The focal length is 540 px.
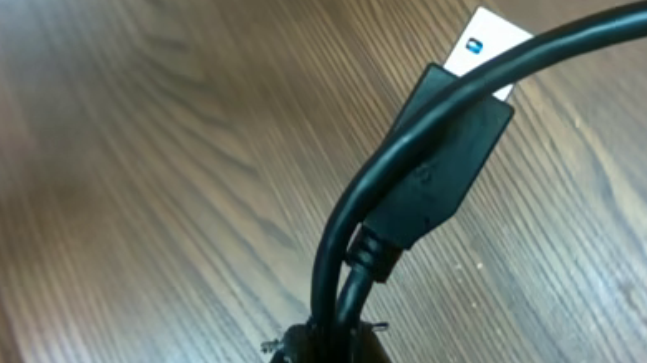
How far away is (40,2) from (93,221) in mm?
162

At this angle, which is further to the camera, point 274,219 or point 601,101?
point 274,219

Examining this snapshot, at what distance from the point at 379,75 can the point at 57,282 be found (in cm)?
23.2

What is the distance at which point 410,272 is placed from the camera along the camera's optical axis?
281mm

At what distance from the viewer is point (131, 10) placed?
0.351 m

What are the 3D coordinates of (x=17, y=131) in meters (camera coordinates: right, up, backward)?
(-0.202, 0.033, -0.362)

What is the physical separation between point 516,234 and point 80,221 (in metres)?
0.257

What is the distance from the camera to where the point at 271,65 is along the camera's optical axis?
0.319 metres

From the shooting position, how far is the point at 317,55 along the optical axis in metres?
0.312

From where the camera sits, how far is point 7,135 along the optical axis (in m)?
0.364

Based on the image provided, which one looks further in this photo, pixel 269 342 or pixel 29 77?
pixel 29 77

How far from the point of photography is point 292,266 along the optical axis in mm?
299

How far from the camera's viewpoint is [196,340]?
308mm

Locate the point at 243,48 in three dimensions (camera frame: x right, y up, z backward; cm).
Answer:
(-4.8, 8.1, -32.5)

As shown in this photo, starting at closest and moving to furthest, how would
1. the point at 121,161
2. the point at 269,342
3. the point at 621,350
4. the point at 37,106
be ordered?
the point at 621,350, the point at 269,342, the point at 121,161, the point at 37,106

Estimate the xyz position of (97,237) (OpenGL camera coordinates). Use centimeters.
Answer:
(-13.7, -3.4, -33.5)

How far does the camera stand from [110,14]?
355 millimetres

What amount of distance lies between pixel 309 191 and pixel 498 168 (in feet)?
0.336

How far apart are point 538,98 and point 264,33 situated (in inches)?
6.37

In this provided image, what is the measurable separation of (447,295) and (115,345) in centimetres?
19.3

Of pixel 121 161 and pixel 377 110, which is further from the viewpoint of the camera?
pixel 121 161

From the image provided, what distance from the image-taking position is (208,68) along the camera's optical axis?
330mm

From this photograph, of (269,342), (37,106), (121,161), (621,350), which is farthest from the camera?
(37,106)
